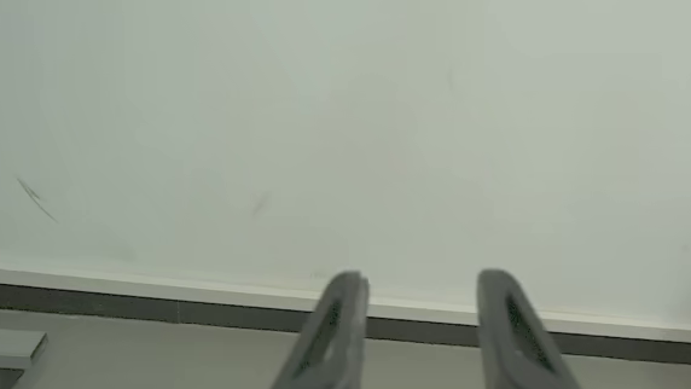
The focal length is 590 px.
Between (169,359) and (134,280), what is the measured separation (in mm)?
112

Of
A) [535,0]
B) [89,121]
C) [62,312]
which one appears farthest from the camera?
[62,312]

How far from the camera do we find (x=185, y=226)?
0.752 metres

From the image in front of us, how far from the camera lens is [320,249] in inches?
29.89

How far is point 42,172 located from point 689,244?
0.806 metres

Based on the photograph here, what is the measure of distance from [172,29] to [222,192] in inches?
7.52

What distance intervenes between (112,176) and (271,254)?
0.674 ft

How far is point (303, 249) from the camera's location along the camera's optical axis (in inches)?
29.93

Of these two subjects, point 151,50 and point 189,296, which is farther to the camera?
point 189,296

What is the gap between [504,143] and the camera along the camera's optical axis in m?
0.679

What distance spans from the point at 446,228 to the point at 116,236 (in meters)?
0.411

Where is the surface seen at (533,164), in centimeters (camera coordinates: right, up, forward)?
(22.5, 3.6, 69.1)

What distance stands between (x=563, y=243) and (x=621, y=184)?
0.341 ft

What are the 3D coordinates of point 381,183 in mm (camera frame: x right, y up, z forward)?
(45, 13, 712)

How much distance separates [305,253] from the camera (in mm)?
764

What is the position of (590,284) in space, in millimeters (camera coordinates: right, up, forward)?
(333, -122, 766)

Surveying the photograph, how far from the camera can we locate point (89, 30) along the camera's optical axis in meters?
0.648

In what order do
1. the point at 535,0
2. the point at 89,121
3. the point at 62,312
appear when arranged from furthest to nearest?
the point at 62,312 > the point at 89,121 > the point at 535,0

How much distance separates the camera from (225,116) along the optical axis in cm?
68.3

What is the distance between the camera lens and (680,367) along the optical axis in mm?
814

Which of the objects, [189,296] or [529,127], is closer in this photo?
[529,127]

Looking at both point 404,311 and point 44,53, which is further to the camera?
point 404,311

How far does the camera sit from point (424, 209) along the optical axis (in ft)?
2.378
